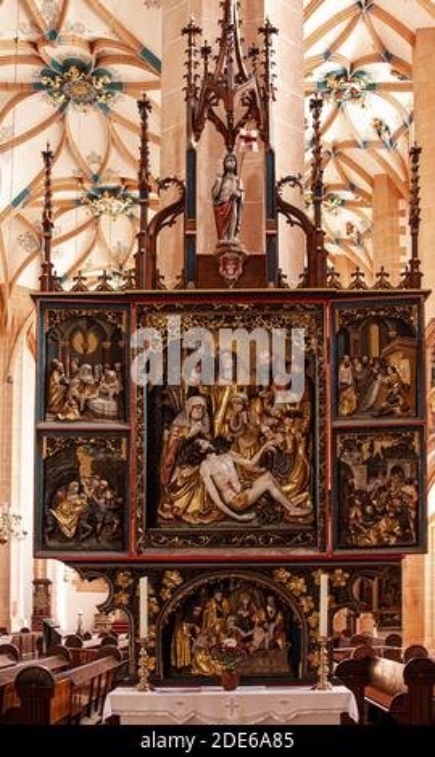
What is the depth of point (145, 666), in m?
10.336
